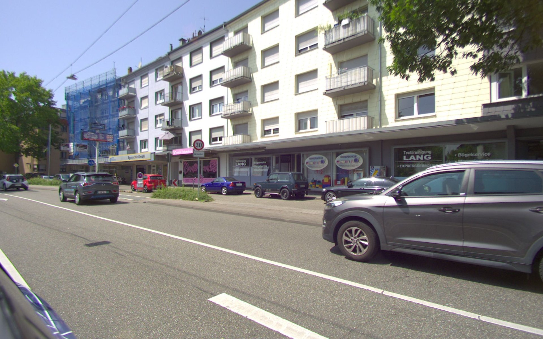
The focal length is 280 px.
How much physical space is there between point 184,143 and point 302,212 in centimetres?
2328

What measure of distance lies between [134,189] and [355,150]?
18165 mm

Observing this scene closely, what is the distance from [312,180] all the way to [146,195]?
12072mm

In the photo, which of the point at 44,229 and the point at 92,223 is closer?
the point at 44,229

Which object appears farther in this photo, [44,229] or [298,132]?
[298,132]

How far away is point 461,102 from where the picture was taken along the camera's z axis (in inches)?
539

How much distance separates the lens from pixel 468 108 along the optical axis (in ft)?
44.3

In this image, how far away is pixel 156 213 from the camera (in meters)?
11.2

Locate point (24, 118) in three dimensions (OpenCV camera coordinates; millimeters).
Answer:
(-42890, -8591, 49913)

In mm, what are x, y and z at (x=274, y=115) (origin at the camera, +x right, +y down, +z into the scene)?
(542, -4086, 22319)

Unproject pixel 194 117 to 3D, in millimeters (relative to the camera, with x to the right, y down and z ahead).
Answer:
(-7943, -5413, 31005)

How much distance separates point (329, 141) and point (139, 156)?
81.5 ft

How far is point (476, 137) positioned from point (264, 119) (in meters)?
14.3

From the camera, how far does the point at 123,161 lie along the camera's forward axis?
36506 mm

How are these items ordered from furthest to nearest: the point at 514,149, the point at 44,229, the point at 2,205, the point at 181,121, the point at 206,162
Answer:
the point at 206,162, the point at 181,121, the point at 2,205, the point at 514,149, the point at 44,229

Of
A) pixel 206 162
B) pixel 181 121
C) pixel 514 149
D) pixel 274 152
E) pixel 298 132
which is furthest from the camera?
pixel 206 162

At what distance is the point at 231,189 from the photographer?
19.8 meters

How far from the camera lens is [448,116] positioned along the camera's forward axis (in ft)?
46.2

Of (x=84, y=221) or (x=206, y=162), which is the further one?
(x=206, y=162)

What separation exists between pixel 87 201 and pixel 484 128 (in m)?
18.5

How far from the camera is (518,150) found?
1238 cm

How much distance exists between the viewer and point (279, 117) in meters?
21.9

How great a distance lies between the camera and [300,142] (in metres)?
18.7
